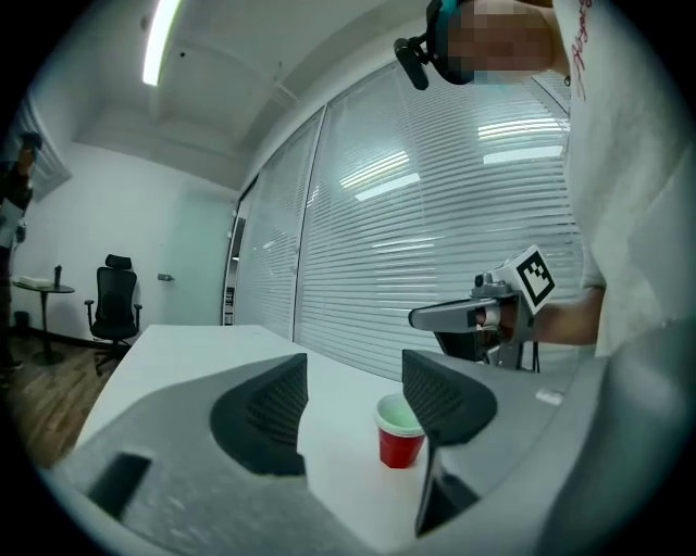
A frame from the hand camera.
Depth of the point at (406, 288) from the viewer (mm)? 453 mm
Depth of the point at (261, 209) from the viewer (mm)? 1233 mm
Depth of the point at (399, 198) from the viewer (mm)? 498 mm
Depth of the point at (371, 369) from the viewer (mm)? 473 mm
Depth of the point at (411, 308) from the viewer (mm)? 435 mm
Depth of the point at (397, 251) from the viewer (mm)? 483 mm
